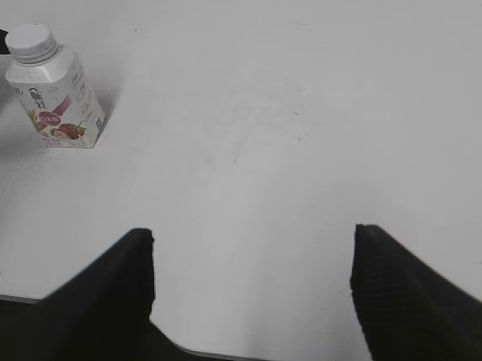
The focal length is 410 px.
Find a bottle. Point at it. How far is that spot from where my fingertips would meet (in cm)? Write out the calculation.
Where the fingertips would meet: at (254, 257), depth ~ 12.1 cm
Bottle: at (55, 91), depth ~ 38.4 cm
Forward = object depth - fingertip depth = 38.4 - 12.1 = 26.3 cm
Right of the fingertips ~ -18.7 cm
Down from the fingertips ~ -10.0 cm
Distance = sqrt(forward**2 + right**2 + down**2) = sqrt(26.3**2 + (-18.7)**2 + (-10.0)**2) = 33.8 cm
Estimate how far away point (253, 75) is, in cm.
50.5
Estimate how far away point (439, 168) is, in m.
0.414
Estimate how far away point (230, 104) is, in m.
0.477
